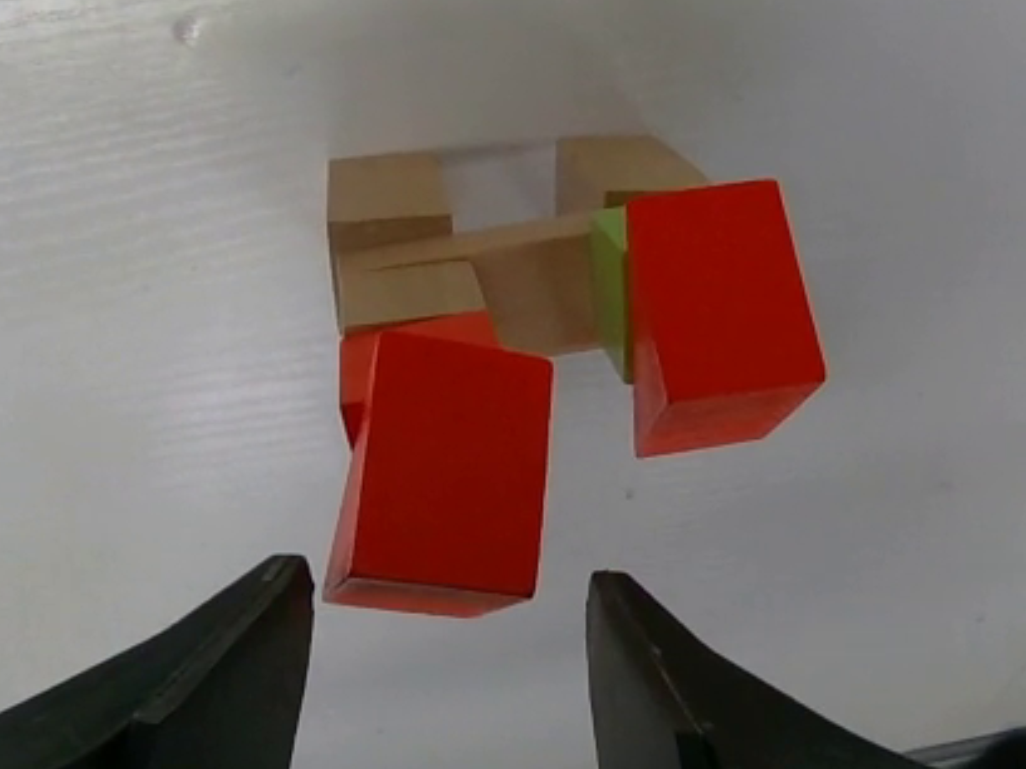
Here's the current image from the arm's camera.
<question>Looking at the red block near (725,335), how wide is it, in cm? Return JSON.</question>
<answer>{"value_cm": 2.7}</answer>
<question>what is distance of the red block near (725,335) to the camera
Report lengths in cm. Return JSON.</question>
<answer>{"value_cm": 15.2}</answer>
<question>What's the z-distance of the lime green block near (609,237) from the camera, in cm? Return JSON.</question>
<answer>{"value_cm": 16.8}</answer>
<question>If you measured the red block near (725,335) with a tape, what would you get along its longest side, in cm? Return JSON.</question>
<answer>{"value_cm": 4.4}</answer>
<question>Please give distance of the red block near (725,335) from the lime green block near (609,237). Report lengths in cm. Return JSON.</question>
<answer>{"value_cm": 2.9}</answer>
